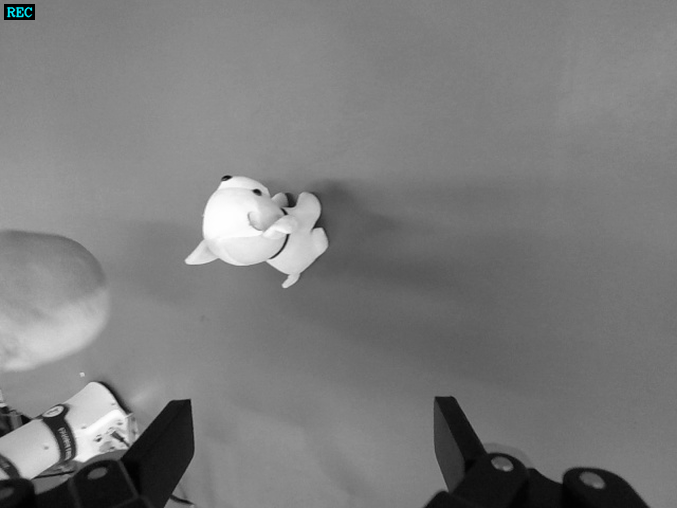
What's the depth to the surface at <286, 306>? 69.1 centimetres
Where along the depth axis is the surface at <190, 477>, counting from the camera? 96.6 centimetres
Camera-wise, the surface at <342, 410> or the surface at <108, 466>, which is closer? The surface at <108, 466>
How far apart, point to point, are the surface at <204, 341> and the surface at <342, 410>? 31.3 centimetres
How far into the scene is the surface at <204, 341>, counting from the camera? 81.3 centimetres
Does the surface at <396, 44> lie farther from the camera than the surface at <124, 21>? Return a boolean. False
